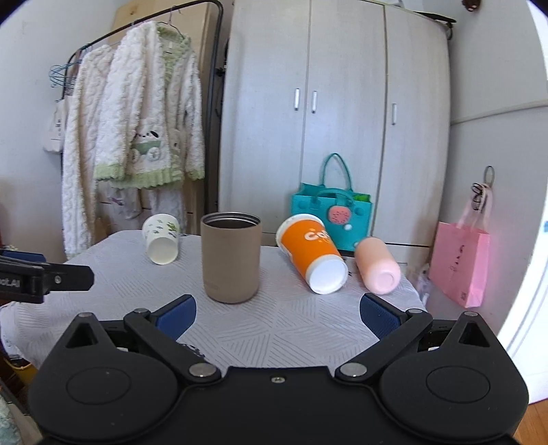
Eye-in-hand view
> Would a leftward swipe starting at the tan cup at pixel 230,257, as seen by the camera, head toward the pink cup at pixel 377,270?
no
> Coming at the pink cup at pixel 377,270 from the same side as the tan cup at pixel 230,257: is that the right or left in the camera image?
left
